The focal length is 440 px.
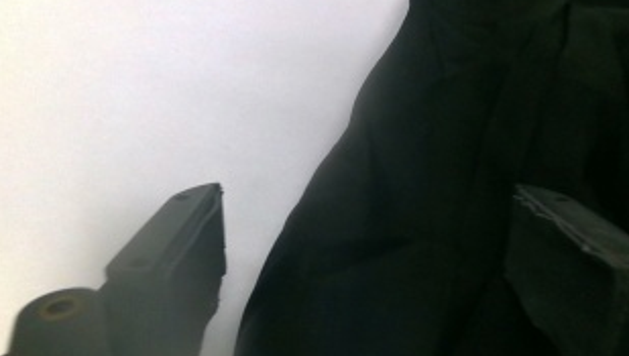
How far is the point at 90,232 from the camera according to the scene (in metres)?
0.122

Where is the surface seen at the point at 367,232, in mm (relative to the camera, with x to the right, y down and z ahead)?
(13, 13, 108)

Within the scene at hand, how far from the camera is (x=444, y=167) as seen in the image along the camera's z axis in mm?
125

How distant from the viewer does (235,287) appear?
0.309ft

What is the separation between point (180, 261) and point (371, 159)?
0.065 m

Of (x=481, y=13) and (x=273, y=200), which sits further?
(x=481, y=13)

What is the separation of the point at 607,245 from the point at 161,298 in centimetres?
7.2

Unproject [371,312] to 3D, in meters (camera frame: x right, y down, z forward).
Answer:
(0.013, 0.029, 0.096)

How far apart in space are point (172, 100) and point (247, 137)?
30 mm

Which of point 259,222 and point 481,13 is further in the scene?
point 481,13

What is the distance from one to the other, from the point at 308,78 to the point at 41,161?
0.283 ft

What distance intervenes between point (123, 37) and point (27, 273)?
8.8 centimetres

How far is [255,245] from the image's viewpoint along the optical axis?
0.100 metres

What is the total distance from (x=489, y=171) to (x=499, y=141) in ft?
0.040

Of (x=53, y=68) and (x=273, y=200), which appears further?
(x=53, y=68)

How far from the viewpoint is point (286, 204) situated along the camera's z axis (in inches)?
4.53

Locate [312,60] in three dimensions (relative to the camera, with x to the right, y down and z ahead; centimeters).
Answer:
(-0.1, -4.1, 15.4)

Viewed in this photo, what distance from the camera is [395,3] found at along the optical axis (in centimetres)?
16.8

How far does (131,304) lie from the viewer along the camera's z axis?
2.54 inches

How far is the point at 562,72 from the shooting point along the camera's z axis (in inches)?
6.00

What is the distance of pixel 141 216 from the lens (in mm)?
125
